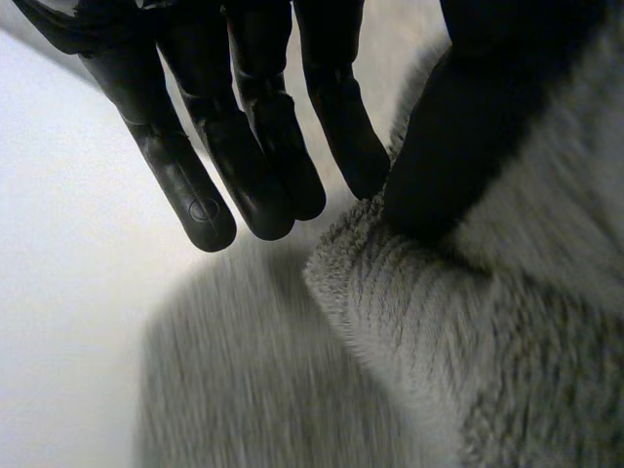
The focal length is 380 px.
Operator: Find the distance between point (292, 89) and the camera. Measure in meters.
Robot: Approx. 0.465 m.
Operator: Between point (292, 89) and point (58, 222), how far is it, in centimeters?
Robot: Approx. 29.1 cm.
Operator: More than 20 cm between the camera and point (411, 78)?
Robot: Yes.
